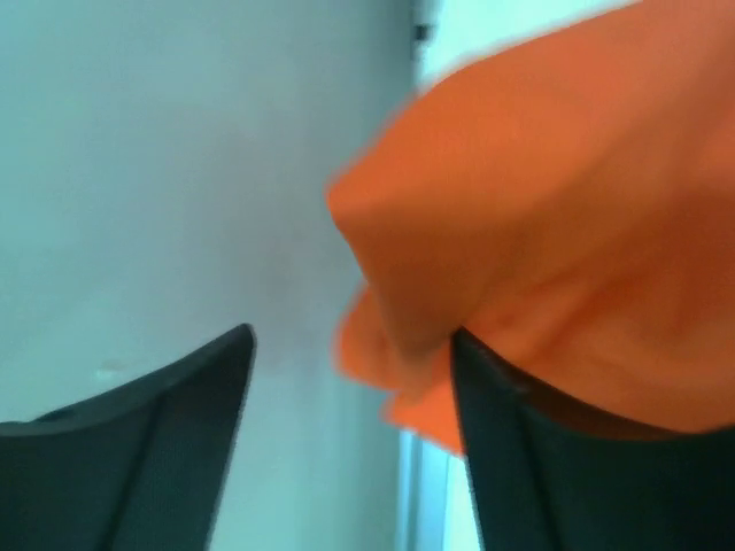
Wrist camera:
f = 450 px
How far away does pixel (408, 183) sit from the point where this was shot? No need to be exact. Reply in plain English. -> Maybe 12 cm.
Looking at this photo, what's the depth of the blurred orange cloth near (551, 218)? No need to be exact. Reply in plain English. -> It's roughly 13 cm from the lens.
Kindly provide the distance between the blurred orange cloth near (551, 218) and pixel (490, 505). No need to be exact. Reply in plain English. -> Around 8 cm.
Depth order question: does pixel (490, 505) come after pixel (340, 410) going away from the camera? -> no
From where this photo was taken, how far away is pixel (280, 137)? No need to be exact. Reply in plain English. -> Depth: 22 cm.
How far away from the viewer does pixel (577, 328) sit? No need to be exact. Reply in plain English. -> The depth is 17 cm.
